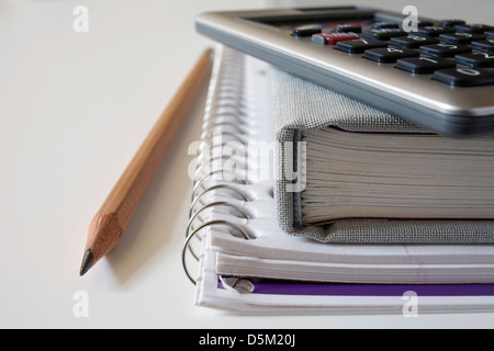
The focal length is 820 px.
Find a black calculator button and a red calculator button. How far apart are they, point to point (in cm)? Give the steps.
Black calculator button: pixel (424, 65), depth ≈ 20.2 cm
Red calculator button: pixel (332, 37), depth ≈ 24.2 cm
Offset in the image plane ≈ 2.3 cm
Depth offset = 24.2 − 20.2 = 4.0 cm
Straight-line distance = √(offset in the image plane² + depth offset²) = √(2.3² + 4.0²) = 4.6 cm
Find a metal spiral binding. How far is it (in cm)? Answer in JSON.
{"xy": [217, 123], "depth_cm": 26.9}
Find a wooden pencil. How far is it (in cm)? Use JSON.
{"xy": [143, 168], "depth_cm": 24.9}
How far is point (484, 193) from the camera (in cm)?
21.0
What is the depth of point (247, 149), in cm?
25.6
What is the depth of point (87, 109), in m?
0.329
